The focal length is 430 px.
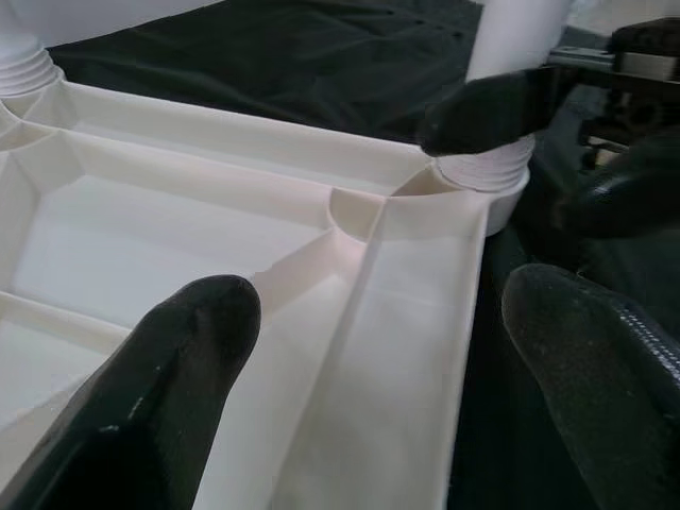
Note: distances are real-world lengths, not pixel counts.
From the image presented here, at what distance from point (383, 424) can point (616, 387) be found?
115mm

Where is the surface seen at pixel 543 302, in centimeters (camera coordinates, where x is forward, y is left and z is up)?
(8.7, -4.0, -1.0)

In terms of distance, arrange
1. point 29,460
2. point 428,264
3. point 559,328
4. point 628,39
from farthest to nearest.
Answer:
1. point 428,264
2. point 628,39
3. point 559,328
4. point 29,460

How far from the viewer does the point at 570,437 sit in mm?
79

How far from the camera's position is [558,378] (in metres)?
0.08

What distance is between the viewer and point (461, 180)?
229mm

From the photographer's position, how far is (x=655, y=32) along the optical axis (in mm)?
154

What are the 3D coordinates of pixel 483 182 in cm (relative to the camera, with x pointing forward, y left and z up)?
(22.5, -7.3, 3.8)

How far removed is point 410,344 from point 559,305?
0.382ft

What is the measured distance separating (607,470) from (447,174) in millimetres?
183

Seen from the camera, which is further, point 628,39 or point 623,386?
point 628,39

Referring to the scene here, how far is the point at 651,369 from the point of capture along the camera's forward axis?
2.41 inches

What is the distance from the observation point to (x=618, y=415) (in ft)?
0.21

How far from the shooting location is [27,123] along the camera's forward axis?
26.6cm

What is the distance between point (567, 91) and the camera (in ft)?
0.59

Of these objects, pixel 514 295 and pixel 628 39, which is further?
pixel 628 39

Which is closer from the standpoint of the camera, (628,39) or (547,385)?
(547,385)

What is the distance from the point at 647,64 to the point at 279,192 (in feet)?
0.57

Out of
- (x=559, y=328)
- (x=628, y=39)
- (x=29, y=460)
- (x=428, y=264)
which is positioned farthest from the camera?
(x=428, y=264)

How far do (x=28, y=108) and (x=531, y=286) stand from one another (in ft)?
1.02

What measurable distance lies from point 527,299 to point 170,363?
0.07 metres

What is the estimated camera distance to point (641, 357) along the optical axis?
63 millimetres

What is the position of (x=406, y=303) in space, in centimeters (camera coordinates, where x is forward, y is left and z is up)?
(21.1, -3.0, -2.4)
